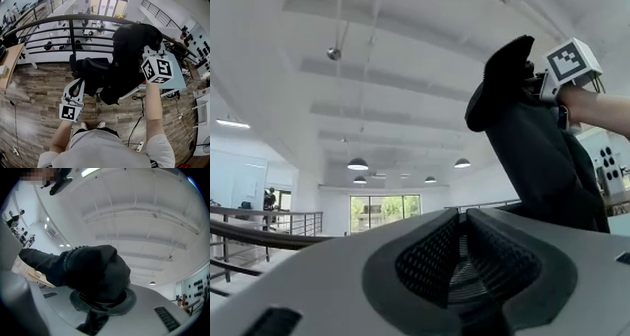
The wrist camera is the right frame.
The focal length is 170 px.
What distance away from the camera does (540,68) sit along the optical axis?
269.6 centimetres

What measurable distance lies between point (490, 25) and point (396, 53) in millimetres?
1721

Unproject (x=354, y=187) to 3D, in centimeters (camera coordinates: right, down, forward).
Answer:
(-269.4, 84.1, 732.0)

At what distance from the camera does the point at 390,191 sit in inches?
296.22

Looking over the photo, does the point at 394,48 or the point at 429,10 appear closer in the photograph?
the point at 429,10

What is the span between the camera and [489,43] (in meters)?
2.255

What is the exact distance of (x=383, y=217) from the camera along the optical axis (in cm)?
755.9

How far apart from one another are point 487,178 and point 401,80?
14.368 feet

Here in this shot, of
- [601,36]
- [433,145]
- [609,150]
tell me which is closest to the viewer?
[601,36]

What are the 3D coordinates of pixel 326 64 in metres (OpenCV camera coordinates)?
(-1.906, -1.871, 2.839)

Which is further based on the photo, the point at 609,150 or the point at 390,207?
the point at 390,207

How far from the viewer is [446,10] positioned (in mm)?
1743

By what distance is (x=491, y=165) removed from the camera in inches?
221.60

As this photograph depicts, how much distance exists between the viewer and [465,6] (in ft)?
5.338

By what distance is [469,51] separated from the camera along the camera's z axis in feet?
7.895

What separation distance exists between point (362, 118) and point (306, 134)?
2029 millimetres

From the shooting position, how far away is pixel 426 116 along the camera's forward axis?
496.4 centimetres

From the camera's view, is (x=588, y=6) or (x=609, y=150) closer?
(x=588, y=6)

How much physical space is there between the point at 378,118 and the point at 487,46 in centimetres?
340.5

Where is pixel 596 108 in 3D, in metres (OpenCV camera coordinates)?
(0.276, -0.079, 0.169)

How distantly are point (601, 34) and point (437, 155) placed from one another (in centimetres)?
655.8

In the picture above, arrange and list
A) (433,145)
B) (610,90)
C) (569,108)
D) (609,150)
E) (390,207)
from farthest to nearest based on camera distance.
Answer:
1. (390,207)
2. (433,145)
3. (609,150)
4. (610,90)
5. (569,108)

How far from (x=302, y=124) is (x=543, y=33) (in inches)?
241.26
